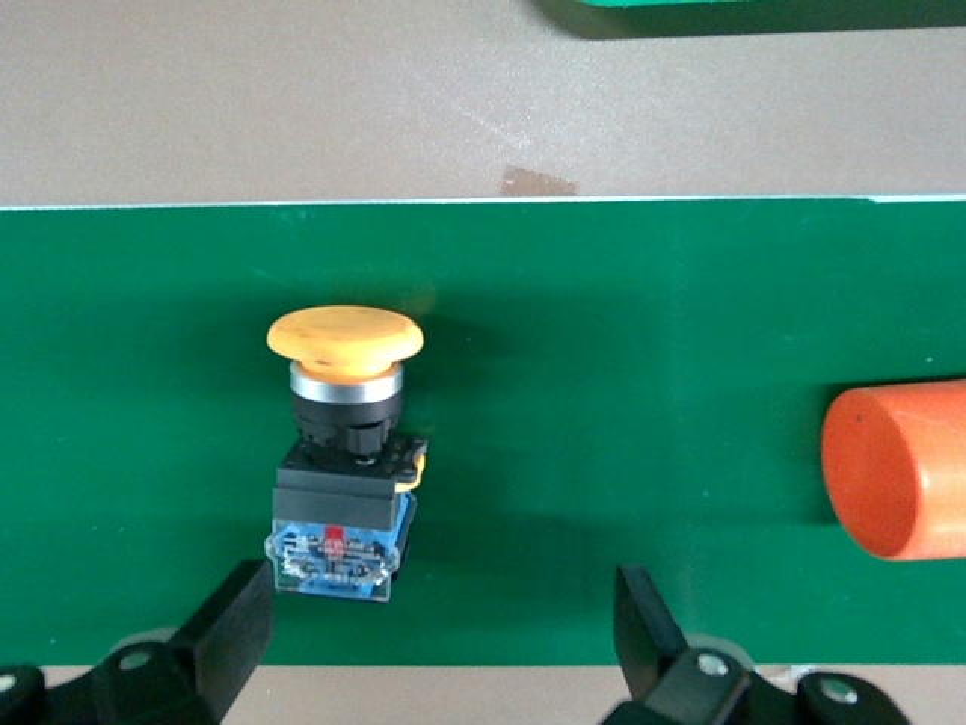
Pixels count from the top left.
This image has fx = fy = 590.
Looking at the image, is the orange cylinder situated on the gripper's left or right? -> Right
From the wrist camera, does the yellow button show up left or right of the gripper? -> Left
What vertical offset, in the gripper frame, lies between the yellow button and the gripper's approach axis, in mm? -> 67mm up
